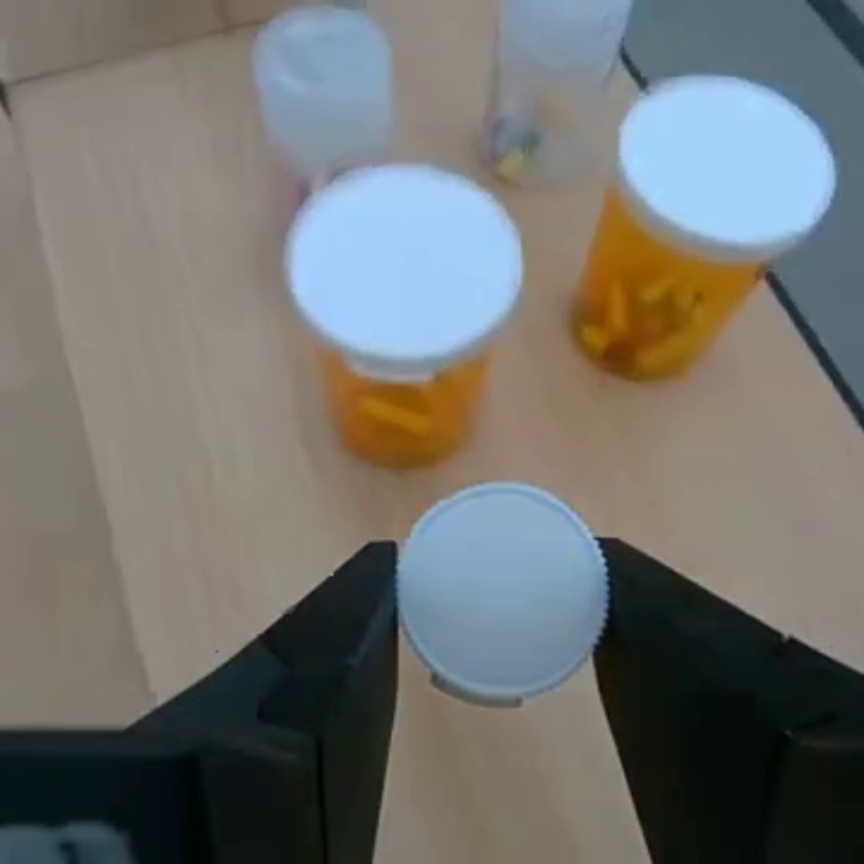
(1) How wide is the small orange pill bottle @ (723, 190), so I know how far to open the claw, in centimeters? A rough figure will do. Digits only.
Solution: 4
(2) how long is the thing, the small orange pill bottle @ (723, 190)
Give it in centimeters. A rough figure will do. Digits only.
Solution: 7
